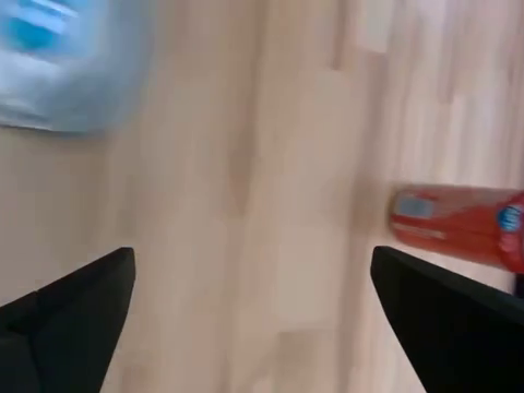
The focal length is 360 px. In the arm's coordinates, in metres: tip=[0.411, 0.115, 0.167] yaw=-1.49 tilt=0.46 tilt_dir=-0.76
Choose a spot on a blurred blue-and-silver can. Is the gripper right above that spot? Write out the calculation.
Blurred blue-and-silver can: at (36, 66)
Going straight down, the gripper lands at: (159, 209)
Error right in the picture ~ -0.078 m
Error up in the picture ~ 0.089 m
Picture right, in the arm's axes = (cos(yaw), sin(yaw)) = (cos(-1.49), sin(-1.49)) = (0.081, -0.997)
Picture up, in the arm's axes = (-sin(yaw), cos(yaw)) = (0.997, 0.081)
Move = error right * picture right + error up * picture up = -0.078 * (0.081, -0.997) + 0.089 * (0.997, 0.081) = (0.082, 0.085) m
New position = tip + move = (0.411, 0.115) + (0.082, 0.085) = (0.493, 0.200) m
Distance to move = sqrt(0.082**2 + 0.085**2) = 0.118 m
Lined up (within 0.02 m)? 0.118 >= 0.02, so no
